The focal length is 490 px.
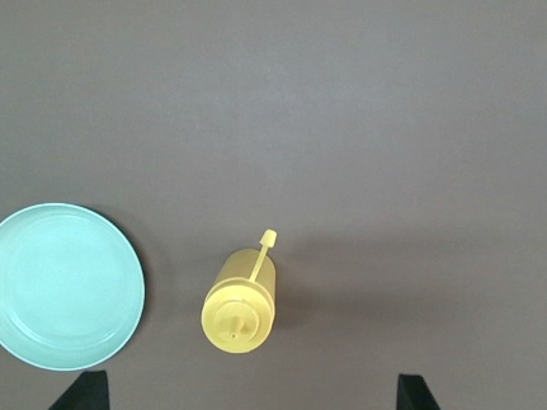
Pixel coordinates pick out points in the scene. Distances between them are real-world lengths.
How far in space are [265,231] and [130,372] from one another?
24.2 centimetres

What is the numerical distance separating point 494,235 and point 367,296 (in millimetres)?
166

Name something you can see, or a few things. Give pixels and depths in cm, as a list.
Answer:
- mint green plate (59, 284): 58.8 cm
- yellow squeeze bottle (240, 310): 41.3 cm

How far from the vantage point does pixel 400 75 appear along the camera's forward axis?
557 millimetres

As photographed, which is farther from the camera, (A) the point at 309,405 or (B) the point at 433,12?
(A) the point at 309,405

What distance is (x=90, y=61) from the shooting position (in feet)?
1.87

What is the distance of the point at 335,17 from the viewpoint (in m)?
0.55

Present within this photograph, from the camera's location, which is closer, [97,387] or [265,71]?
[97,387]

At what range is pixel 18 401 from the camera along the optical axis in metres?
0.61

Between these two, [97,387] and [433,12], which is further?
[433,12]

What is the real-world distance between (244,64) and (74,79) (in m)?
0.20

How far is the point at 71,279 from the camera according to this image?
0.59 m

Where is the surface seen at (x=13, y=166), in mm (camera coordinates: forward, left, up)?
(586, 306, 45)

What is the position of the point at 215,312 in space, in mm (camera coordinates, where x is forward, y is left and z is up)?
(417, 49, -91)

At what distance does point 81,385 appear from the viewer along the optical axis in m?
0.14

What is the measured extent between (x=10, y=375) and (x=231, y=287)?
1.224 ft

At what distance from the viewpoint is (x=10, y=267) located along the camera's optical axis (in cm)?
58.5

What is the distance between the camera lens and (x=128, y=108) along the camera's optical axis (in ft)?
1.88
